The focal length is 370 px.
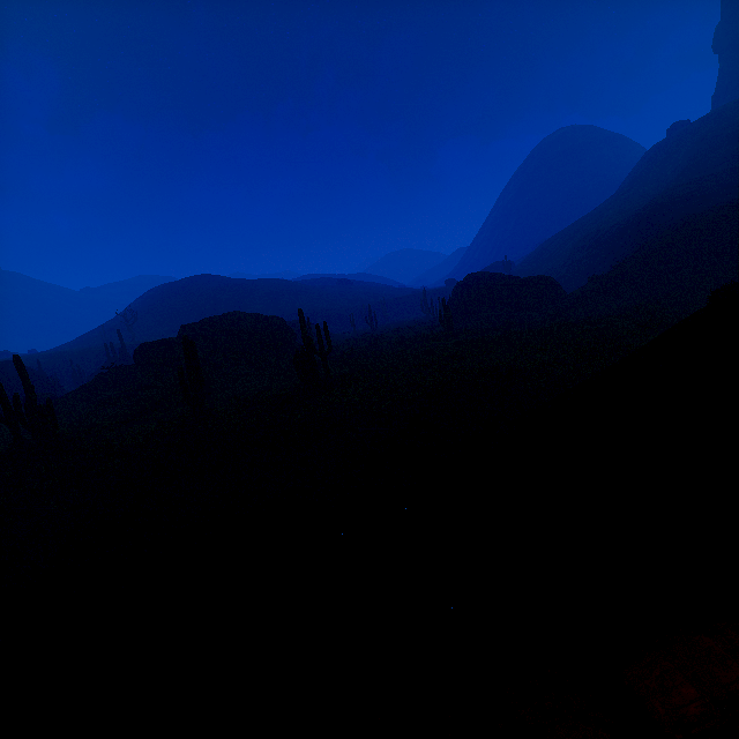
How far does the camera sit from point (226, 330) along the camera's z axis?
93.7 feet

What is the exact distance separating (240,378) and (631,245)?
40222 mm

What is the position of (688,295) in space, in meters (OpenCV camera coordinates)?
(20.43, -4.77, 23.64)

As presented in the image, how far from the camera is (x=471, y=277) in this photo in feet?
130

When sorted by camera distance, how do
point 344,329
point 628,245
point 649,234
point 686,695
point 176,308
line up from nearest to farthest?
point 686,695
point 649,234
point 628,245
point 344,329
point 176,308

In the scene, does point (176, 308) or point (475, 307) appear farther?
point (176, 308)

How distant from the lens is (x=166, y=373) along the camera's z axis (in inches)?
991

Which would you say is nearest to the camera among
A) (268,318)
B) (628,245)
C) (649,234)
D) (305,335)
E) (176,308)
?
(305,335)

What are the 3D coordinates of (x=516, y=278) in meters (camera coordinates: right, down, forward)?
(14.92, -9.18, 37.44)

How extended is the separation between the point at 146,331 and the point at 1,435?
194 ft

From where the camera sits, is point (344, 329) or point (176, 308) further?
point (176, 308)

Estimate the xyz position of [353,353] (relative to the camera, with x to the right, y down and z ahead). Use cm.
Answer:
(-120, -120, 2842)

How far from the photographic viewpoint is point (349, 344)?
1502 inches

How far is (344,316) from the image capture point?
75625 millimetres

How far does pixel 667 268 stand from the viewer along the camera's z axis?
2861cm

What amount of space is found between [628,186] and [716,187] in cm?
3324

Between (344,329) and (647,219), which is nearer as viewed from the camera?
(647,219)

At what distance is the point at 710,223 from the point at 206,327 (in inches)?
1649

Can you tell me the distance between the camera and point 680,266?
2827 cm

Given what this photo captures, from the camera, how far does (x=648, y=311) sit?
74.7 ft

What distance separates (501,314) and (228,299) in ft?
205

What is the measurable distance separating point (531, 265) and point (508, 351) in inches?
2483

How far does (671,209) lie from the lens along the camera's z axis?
39031 mm
